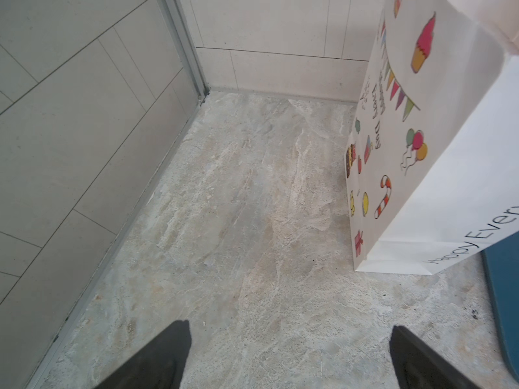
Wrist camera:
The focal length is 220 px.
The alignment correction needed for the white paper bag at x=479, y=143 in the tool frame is 4.1 in to the right and 2.5 in up.
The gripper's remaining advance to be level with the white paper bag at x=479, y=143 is 2.3 in.
